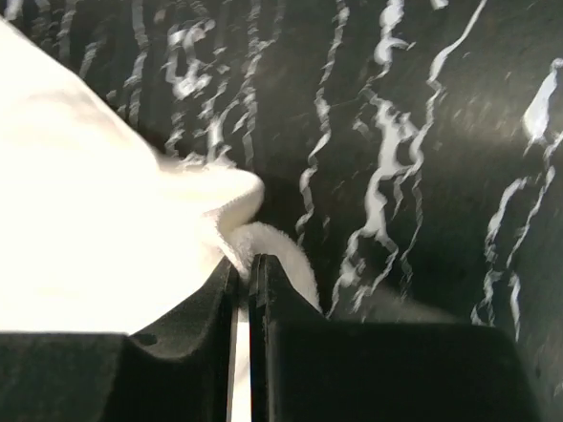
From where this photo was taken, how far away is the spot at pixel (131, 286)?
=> About 28.9 cm.
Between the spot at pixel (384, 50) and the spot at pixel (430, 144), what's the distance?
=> That's roughly 4.8 cm.
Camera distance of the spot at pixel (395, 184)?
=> The depth is 19.5 cm.
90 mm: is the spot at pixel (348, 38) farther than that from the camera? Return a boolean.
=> True
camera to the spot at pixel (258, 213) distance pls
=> I'd estimate 23.1 cm.
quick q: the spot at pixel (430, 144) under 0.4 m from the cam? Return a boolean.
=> True
